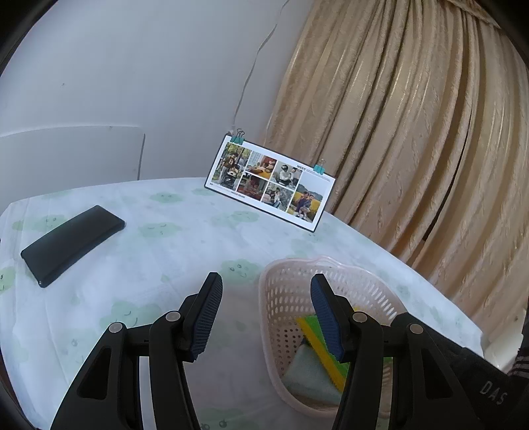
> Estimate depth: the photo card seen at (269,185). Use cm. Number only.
47.3
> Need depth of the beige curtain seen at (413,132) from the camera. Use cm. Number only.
68.5
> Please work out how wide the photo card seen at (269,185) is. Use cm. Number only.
13.9
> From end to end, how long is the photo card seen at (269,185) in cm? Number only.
27.9
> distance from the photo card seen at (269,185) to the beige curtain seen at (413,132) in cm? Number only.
78.0
